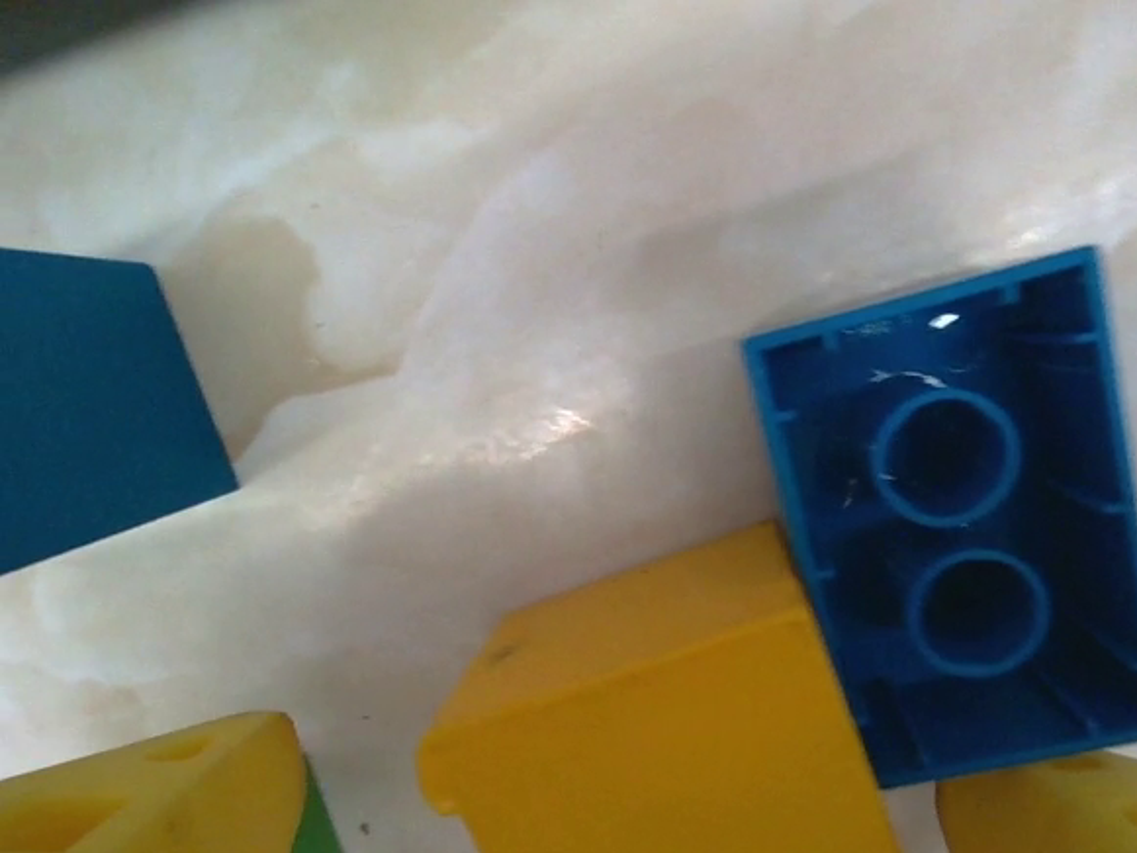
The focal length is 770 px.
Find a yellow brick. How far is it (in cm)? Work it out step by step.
Position in the image: (664, 763)
Edges: (475, 845), (845, 711)
Apparent size = sqrt((845 - 475)**2 + (845 - 711)**2) = 394 px
Physical size ~ 3.6 cm
Distance from the camera = focal length * physical size / apparent size = 770 * 3.6 / 394 = 7.0 cm
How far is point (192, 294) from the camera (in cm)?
10.0
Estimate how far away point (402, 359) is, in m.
0.10
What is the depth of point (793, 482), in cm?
7.5
